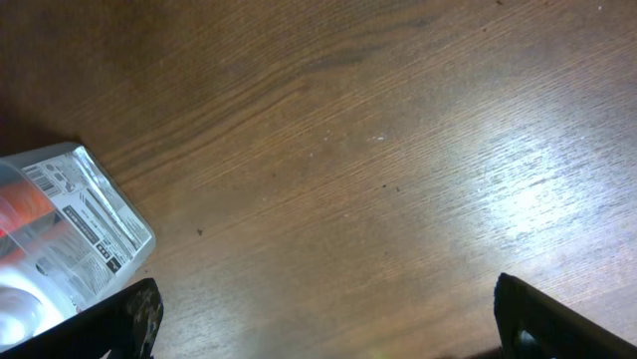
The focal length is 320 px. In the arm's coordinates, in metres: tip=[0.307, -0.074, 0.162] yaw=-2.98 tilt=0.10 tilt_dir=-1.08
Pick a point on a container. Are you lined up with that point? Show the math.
Container: pixel (78, 235)
Where the gripper would land: (323, 150)
Error right in the picture ≈ -0.162 m
Error up in the picture ≈ -0.042 m
Picture right, in the arm's axes = (cos(yaw), sin(yaw)) = (cos(-2.98), sin(-2.98)) = (-0.987, -0.161)
Picture up, in the arm's axes = (-sin(yaw), cos(yaw)) = (0.161, -0.987)
Move = error right × picture right + error up × picture up = -0.162 × (-0.987, -0.161) + (-0.042) × (0.161, -0.987) = (0.153, 0.068) m
Goal = tip + move = (0.307, -0.074) + (0.153, 0.068) = (0.460, -0.006) m
Distance to move = √(0.153² + 0.068²) = 0.167 m
Lined up (within 0.02 m)? 0.167 ≥ 0.02, so no
